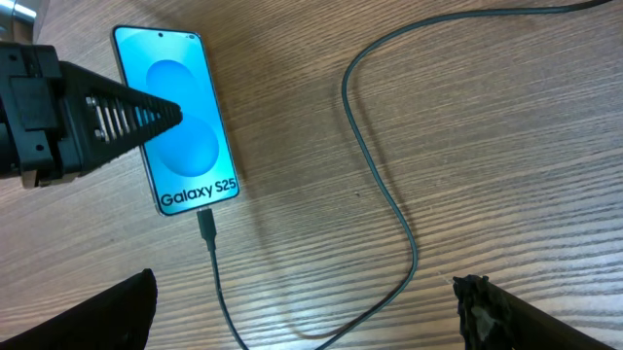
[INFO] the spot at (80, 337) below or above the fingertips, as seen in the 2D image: below
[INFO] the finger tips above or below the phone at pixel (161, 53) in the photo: below
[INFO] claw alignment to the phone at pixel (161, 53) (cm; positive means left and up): +12, +5
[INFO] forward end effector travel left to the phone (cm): 20
